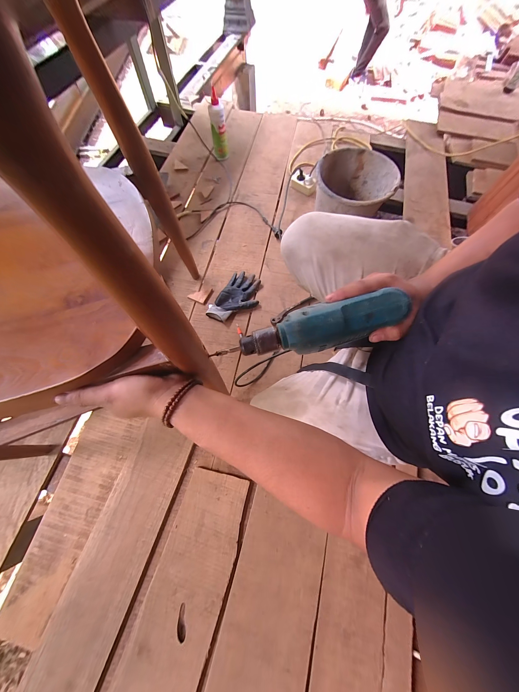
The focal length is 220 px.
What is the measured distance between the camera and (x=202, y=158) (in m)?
1.076

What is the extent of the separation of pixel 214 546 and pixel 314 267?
0.663m

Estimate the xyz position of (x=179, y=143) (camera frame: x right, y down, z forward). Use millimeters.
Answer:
(-393, -992, 1090)

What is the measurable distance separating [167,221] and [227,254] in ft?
1.173

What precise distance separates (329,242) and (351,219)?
0.215 ft

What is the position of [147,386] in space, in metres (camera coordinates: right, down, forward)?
(-0.121, 0.043, 0.240)

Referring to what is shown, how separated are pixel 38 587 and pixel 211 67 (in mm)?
2740

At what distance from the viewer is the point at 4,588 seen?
101.4cm

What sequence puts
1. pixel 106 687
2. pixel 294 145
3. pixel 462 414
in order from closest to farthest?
pixel 462 414
pixel 106 687
pixel 294 145

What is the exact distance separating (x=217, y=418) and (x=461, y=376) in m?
0.228

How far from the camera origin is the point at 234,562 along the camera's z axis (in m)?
0.511

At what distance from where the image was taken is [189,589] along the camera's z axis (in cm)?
49.2

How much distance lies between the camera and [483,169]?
94.4cm

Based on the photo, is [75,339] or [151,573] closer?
[75,339]

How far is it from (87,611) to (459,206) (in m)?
1.726

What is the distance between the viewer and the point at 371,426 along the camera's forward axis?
396 millimetres

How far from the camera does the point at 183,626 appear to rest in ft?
1.553

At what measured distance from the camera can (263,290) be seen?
0.799 m

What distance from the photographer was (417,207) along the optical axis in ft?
3.024

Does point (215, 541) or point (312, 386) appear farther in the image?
point (215, 541)

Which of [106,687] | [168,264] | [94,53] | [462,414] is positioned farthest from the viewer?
[168,264]

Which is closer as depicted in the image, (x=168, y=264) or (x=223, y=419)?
(x=223, y=419)

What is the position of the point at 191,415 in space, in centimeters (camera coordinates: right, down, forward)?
(-7.5, 7.6, 24.3)
